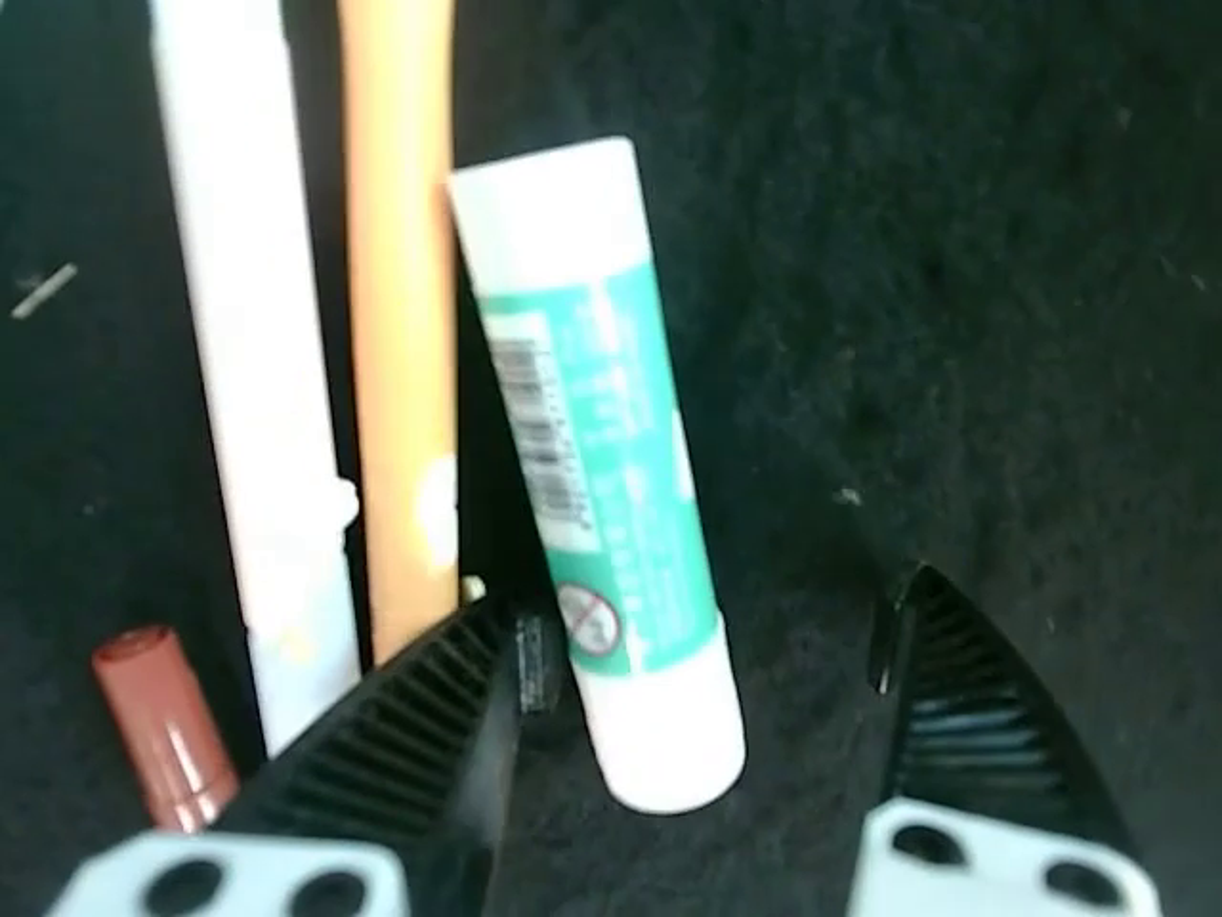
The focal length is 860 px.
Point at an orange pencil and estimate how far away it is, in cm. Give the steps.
Pixel: (398, 327)
Edges: (351, 332), (454, 331)
Size in the image = sqrt((454 - 351)^2 + (332 - 331)^2) = 103 px
Physical size: about 1.3 cm
Depth = focal length * physical size / size in the image = 860 * 1.3 / 103 = 10.9 cm
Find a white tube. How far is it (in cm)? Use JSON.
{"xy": [600, 480], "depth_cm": 11.1}
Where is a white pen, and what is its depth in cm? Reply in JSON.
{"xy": [260, 381], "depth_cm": 11.4}
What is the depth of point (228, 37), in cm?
10.4
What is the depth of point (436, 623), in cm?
11.4
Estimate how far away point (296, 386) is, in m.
0.12
